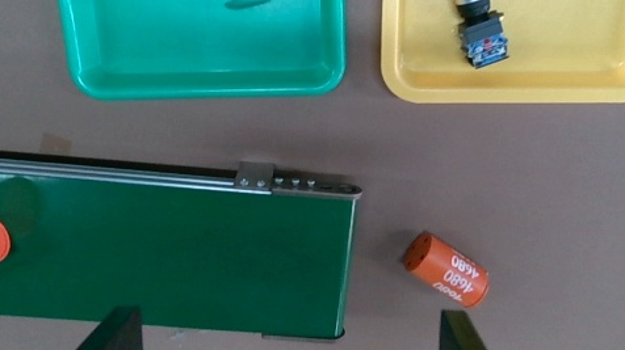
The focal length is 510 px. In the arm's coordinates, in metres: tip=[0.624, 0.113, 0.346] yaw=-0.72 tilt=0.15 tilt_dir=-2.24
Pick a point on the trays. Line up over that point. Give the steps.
Trays: at (104, 71)
Spot straight below the gripper: (311, 106)
Offset right in the picture: about -0.196 m
Offset up in the picture: about 0.038 m
Picture right, in the arm's axes = (cos(yaw), sin(yaw)) = (cos(-0.72), sin(-0.72)) = (0.752, -0.659)
Picture up, in the arm's axes = (-sin(yaw), cos(yaw)) = (0.659, 0.752)
Move = offset right * picture right + offset up * picture up = -0.196 * (0.752, -0.659) + 0.038 * (0.659, 0.752) = (-0.122, 0.158) m
Goal = tip + move = (0.624, 0.113) + (-0.122, 0.158) = (0.502, 0.271) m
Distance to move = sqrt((-0.122)^2 + 0.158^2) = 0.200 m
Lined up to begin with (within 0.02 m)? 0.200 >= 0.02, so no
